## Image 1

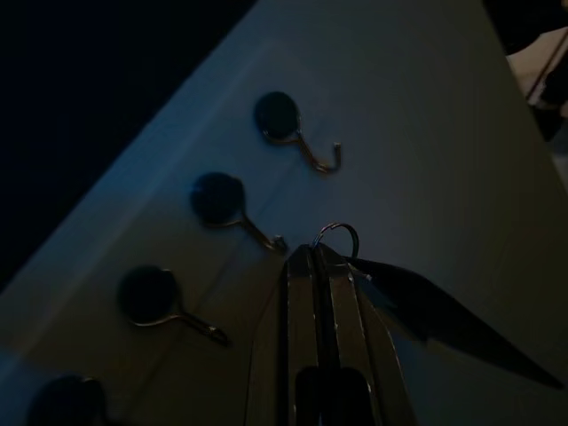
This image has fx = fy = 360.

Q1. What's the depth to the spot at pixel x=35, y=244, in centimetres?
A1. 11.4 cm from the camera.

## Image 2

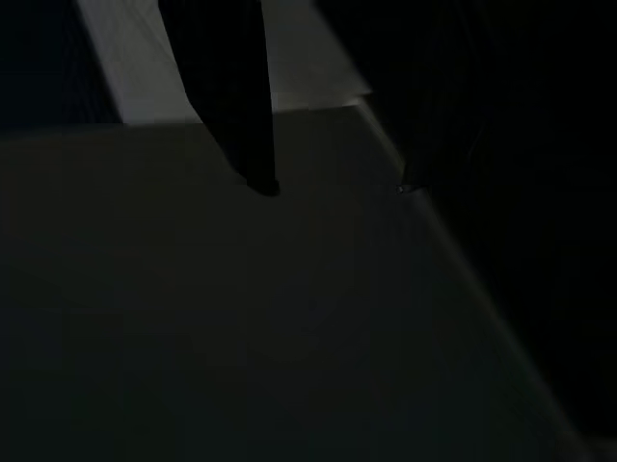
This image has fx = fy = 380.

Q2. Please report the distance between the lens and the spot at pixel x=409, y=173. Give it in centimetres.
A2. About 9.9 cm.

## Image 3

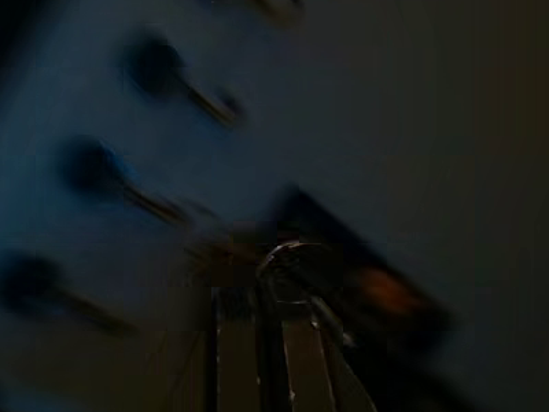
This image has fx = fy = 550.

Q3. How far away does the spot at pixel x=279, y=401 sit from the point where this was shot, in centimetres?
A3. That's 7.6 cm.

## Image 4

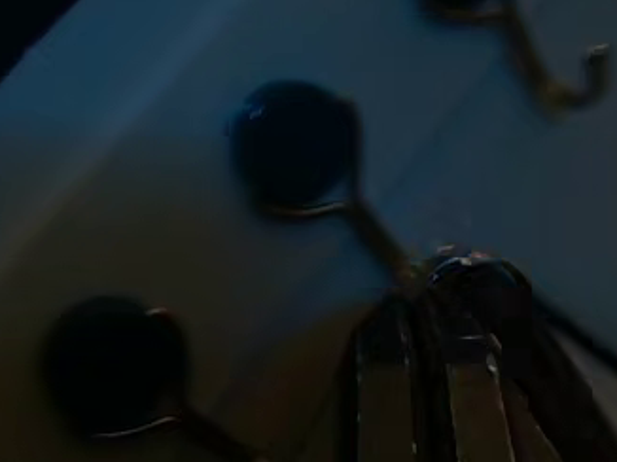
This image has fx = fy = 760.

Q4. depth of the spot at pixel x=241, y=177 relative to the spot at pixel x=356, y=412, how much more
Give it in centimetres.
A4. Something like 3.4 cm.

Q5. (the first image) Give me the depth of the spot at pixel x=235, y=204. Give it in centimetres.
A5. Looks like 14.3 cm.

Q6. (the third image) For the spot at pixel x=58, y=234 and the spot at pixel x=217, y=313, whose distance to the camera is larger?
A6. It would be the spot at pixel x=58, y=234.

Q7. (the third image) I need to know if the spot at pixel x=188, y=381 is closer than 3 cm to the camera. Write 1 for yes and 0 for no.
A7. 0

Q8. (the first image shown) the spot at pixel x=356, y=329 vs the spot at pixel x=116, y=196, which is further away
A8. Probably the spot at pixel x=116, y=196.

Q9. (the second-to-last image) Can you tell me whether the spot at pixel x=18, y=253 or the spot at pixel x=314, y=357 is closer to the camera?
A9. The closer one is the spot at pixel x=314, y=357.

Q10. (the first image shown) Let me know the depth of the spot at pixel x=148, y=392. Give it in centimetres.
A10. 13.0 cm from the camera.

